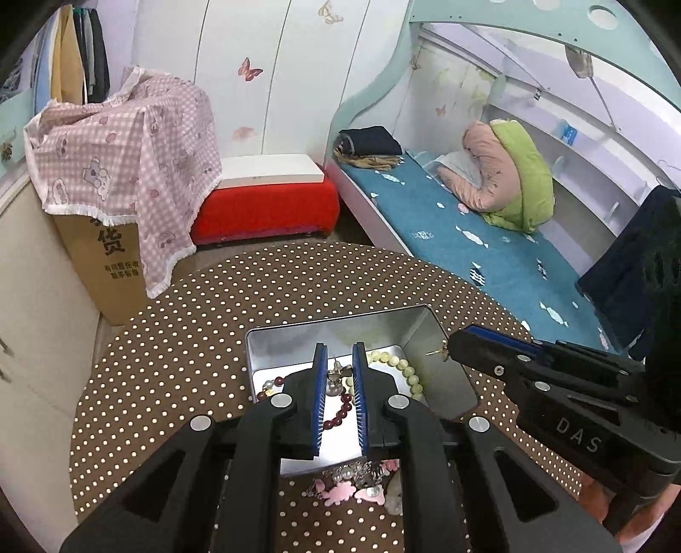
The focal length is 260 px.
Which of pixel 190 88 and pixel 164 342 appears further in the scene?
pixel 190 88

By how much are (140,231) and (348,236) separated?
117.2cm

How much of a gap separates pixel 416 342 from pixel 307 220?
122.3cm

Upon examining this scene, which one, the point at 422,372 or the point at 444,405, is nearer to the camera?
the point at 444,405

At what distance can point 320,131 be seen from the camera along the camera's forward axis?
1342mm

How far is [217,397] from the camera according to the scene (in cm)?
18.5

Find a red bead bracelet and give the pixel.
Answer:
(341, 415)

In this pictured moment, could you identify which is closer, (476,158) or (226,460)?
(226,460)

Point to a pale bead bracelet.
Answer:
(398,366)

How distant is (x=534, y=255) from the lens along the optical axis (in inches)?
43.81

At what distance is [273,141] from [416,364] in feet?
4.78

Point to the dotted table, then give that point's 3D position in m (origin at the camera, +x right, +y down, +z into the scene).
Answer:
(179,340), at (-0.153, 0.052, 0.210)

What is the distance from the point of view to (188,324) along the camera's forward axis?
0.22m

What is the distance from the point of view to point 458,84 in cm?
126.6

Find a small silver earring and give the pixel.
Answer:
(336, 374)

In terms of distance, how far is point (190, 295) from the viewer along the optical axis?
0.25 meters

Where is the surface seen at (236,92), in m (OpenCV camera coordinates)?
(-0.532, -0.979, 0.989)

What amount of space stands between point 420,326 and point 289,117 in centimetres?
142.4

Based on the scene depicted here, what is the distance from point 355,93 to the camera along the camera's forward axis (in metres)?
1.21

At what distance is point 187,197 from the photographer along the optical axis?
81.2cm

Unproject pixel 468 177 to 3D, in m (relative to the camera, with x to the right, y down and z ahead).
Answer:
(0.710, -0.604, 1.262)
